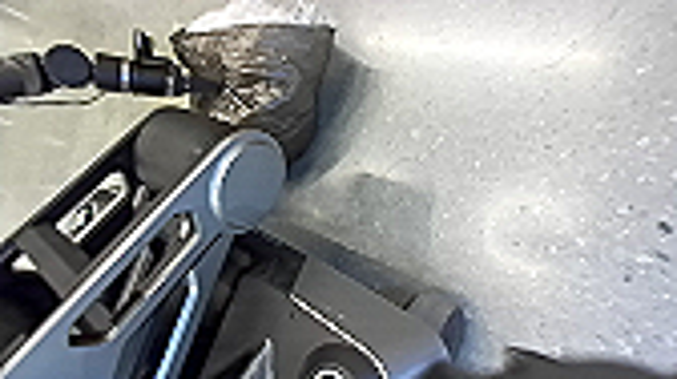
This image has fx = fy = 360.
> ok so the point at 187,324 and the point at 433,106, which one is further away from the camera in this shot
Probably the point at 433,106.
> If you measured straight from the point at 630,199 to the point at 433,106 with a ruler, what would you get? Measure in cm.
Estimated: 30.2 cm.
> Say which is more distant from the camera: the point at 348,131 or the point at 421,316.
The point at 348,131 is further away.
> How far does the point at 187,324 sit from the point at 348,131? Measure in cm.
It's about 43.6 cm.
